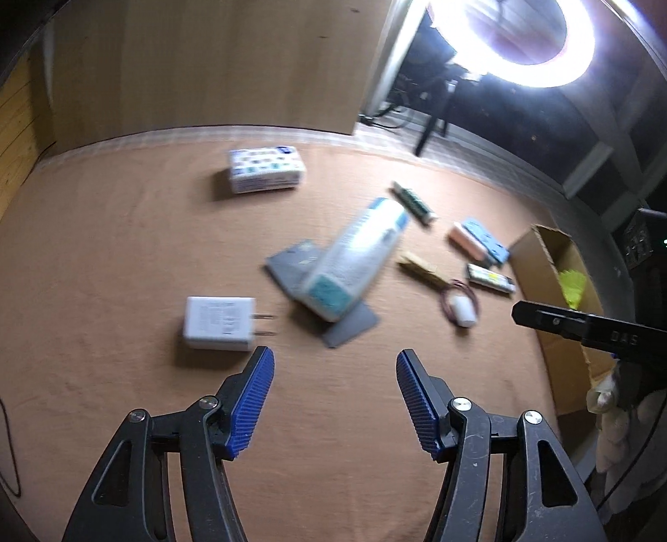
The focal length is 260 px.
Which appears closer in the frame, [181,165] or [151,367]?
[151,367]

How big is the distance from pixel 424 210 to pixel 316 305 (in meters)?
0.185

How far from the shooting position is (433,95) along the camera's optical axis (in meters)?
0.357

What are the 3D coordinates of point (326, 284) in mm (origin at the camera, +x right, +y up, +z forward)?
(-5, -10, 192)

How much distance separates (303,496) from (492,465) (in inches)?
6.92

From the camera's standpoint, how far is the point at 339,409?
0.544 ft

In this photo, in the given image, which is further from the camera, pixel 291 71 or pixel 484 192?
pixel 484 192

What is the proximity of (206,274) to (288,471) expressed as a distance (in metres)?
0.162

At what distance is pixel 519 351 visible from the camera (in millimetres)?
234

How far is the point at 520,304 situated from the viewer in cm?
15.5

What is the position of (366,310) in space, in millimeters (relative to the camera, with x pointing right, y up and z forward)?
(27, -33, 214)

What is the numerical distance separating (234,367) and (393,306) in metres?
0.140

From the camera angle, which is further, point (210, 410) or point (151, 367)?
point (151, 367)

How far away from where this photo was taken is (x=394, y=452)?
0.155 m

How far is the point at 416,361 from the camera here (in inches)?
3.90

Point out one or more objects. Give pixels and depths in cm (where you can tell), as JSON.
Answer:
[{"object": "white charger plug", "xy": [219, 324], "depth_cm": 15.5}, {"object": "blue cap", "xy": [392, 211], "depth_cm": 24.6}, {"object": "ring light", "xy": [528, 43]}]

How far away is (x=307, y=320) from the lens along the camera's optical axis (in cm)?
19.6

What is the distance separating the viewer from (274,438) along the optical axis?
0.144 meters
